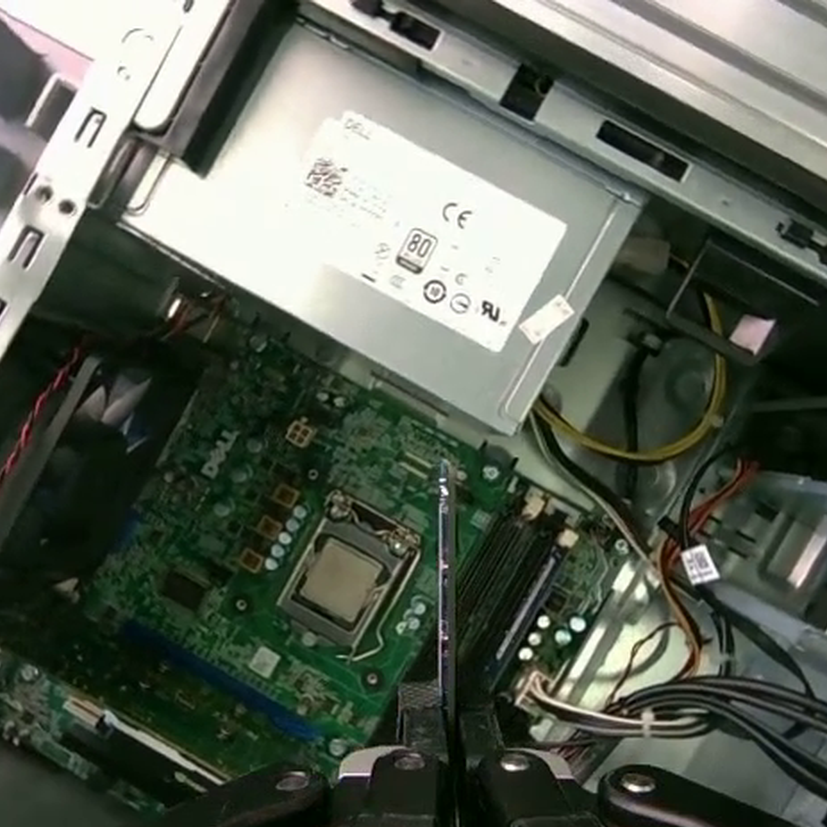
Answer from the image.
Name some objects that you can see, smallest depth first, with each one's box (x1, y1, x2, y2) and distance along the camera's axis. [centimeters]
- black cable bundle: [675, 445, 814, 697]; 27.2 cm
- yellow cable: [534, 295, 727, 463]; 30.1 cm
- black cable bundle: [530, 413, 647, 545]; 33.6 cm
- black RAM module: [455, 500, 568, 695]; 34.2 cm
- silver computer processor: [279, 491, 422, 650]; 34.5 cm

